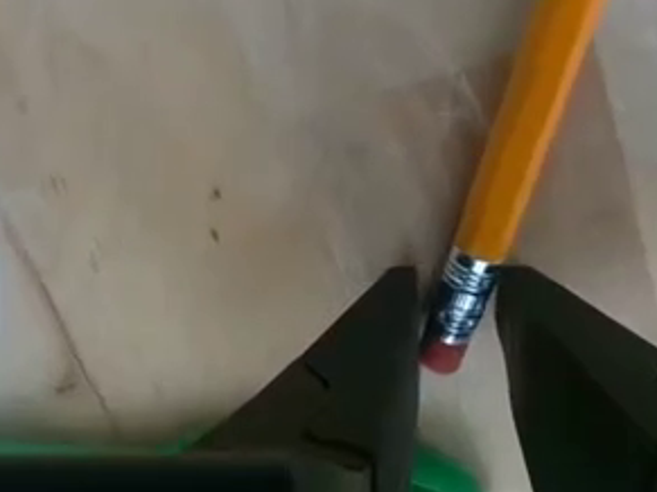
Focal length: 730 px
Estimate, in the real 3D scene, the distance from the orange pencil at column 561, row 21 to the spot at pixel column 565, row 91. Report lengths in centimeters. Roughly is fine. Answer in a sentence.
The segment joining the orange pencil at column 561, row 21 and the spot at pixel column 565, row 91 has a length of 1 cm.
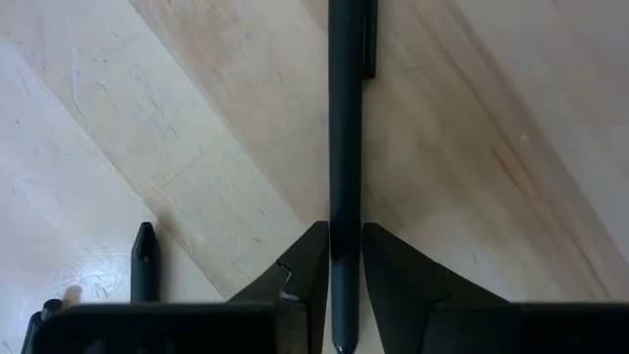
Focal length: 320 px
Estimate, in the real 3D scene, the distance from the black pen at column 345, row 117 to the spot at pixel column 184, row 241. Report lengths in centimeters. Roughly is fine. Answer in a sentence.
The segment joining the black pen at column 345, row 117 and the spot at pixel column 184, row 241 has a length of 8 cm.
